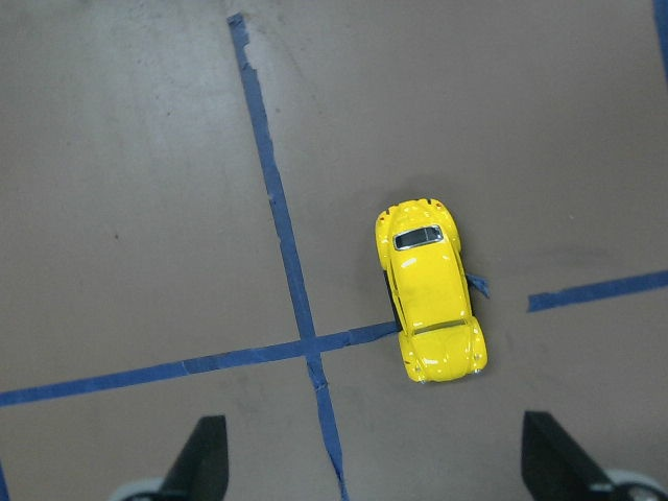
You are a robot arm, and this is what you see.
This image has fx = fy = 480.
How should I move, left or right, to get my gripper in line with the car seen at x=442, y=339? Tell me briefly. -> Right, as far as I can tell.
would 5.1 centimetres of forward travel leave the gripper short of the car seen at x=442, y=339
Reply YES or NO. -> YES
